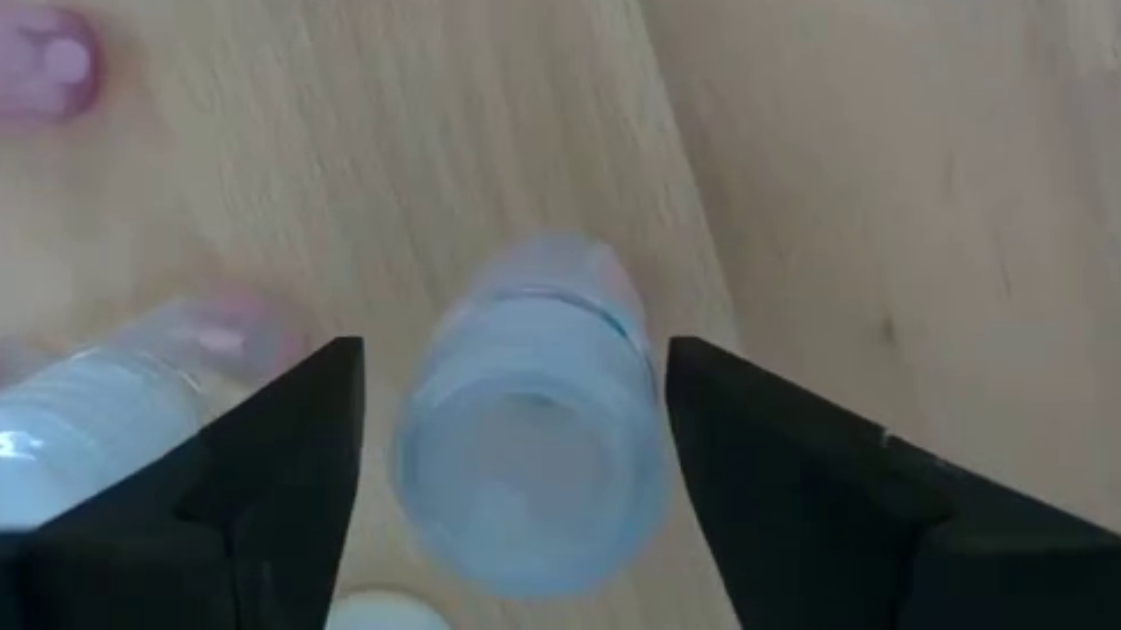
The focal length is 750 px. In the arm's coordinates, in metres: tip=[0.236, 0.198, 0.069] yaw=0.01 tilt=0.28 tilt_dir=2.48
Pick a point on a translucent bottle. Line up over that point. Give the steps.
Translucent bottle: pixel (529, 446)
Going straight down, the gripper lands at: (529, 364)
Offset right in the picture ≈ 0.003 m
Offset up in the picture ≈ -0.001 m
Picture right, in the arm's axes = (cos(yaw), sin(yaw)) = (cos(0.01), sin(0.01)) = (1.000, 0.010)
Picture up, in the arm's axes = (-sin(yaw), cos(yaw)) = (-0.010, 1.000)
Move = offset right · picture right + offset up · picture up = 0.003 · (1.000, 0.010) + (-0.001) · (-0.010, 1.000) = (0.003, -0.001) m
Target = tip + move = (0.236, 0.198) + (0.003, -0.001) = (0.239, 0.197) m
Length of the move = √(0.003² + (-0.001)²) = 0.003 m
Lined up before the move (within 0.02 m)? 0.003 < 0.02, so yes
